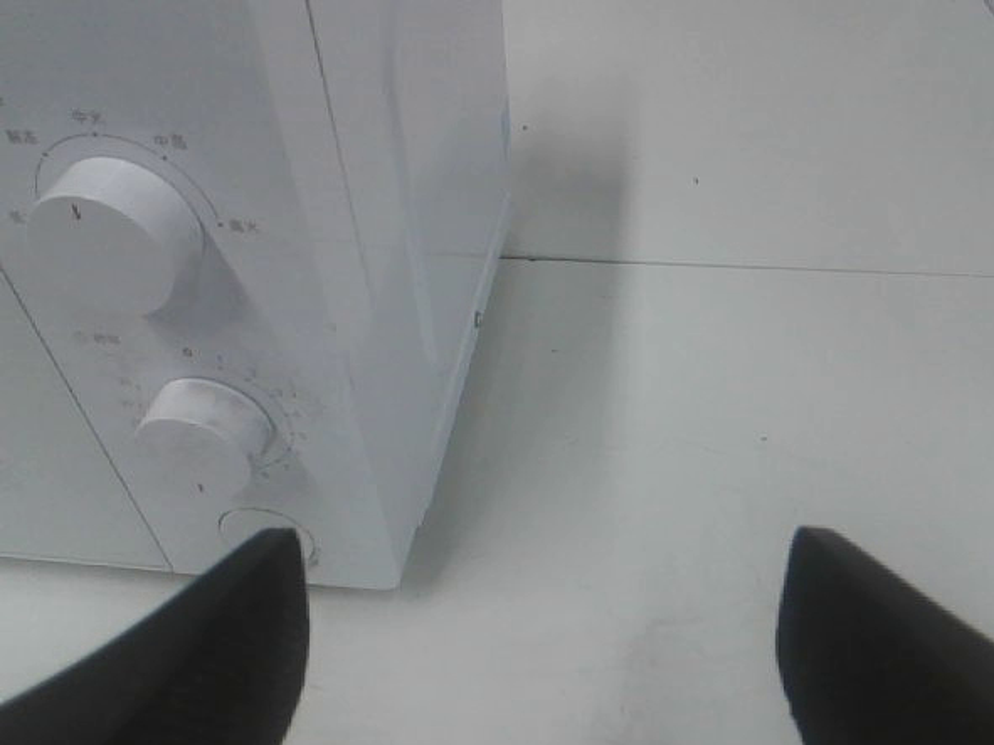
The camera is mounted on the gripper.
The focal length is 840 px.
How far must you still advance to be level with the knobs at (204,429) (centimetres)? Roughly 12.5 centimetres.
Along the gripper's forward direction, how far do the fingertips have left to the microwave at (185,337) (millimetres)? Roughly 134 millimetres.
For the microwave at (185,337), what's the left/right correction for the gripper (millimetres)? Left 100 millimetres.
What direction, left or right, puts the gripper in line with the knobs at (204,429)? Left.
